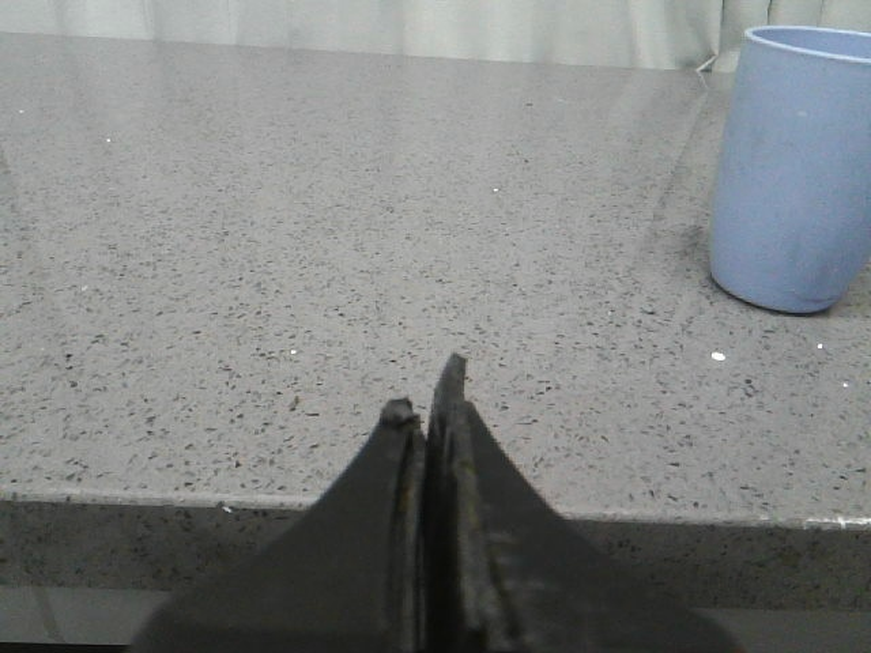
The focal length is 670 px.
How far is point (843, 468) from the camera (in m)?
0.206
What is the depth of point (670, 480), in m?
0.198
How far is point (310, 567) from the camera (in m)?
0.063
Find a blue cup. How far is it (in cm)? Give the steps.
Position in the image: (791, 225)
Opposite edges: (790, 27), (790, 312)
Apparent size = 312 − 27 = 285 px
True size ≈ 12.1 cm
Distance from the camera = focal length × true size / apparent size = 670 × 12.1 / 285 = 28.4 cm
